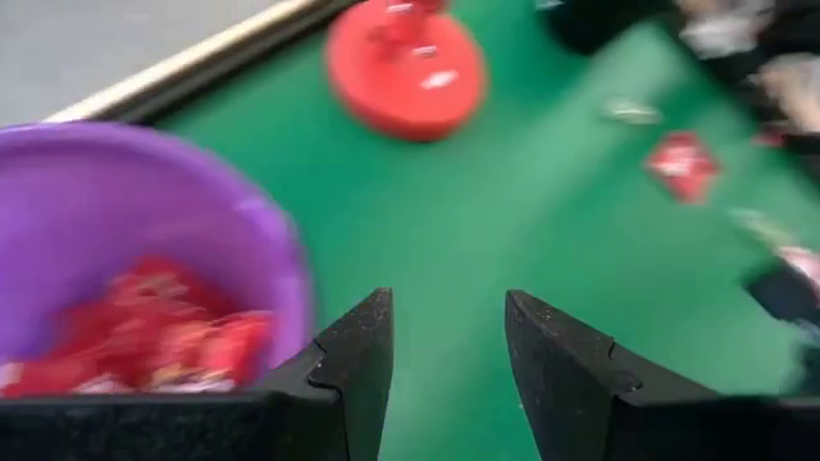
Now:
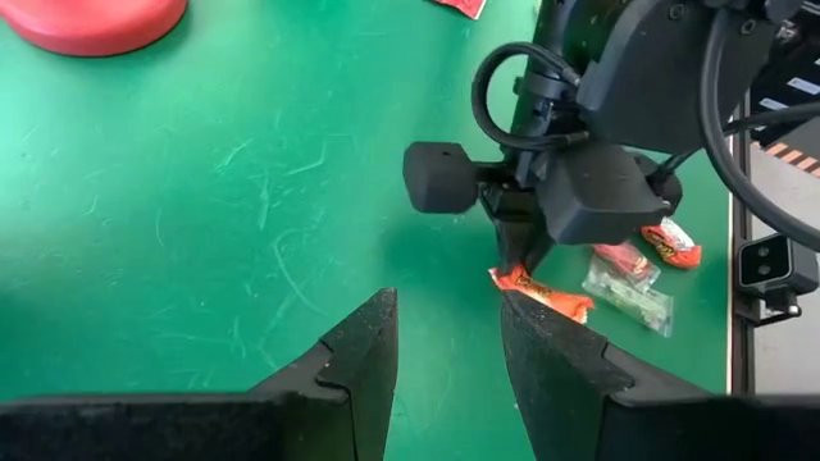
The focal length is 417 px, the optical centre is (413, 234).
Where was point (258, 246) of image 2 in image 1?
[493, 383]
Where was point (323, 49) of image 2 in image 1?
[570, 196]
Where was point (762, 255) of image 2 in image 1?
out of view
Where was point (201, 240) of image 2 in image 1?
[450, 360]
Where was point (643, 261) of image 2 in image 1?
out of view
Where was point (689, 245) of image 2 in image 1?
out of view
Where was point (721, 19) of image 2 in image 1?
moved
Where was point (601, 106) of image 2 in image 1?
out of view
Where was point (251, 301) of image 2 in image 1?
[481, 438]
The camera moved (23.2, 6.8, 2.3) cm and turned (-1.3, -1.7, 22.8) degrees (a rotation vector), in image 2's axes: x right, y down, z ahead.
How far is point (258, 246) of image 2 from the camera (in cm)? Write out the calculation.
In image 1: (493, 383)
Lens distortion: small
Without the rotation = (493, 383) rotated by (1.3, 1.7, -22.8) degrees = (555, 329)
Disparity in x = 555 - 258 = 297 px
Pixels from centre = 555 - 413 = 142 px
Depth = (focal length * move right - pixels from centre * move ahead) / disparity = (417 * 23.2 - 142 * 2.3) / 297 = (9674.4 - 326.6) / 297 = 9347.8 / 297 = 31.5 cm
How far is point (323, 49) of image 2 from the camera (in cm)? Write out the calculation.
In image 1: (570, 196)
Lens distortion: small
Without the rotation = (570, 196) rotated by (1.3, 1.7, -22.8) degrees = (555, 125)
Disparity in x = 555 - 323 = 232 px
Pixels from centre = 555 - 413 = 142 px
Depth = (focal length * move right - pixels from centre * move ahead) / disparity = (417 * 23.2 - 142 * 2.3) / 232 = (9674.4 - 326.6) / 232 = 9347.8 / 232 = 40.3 cm
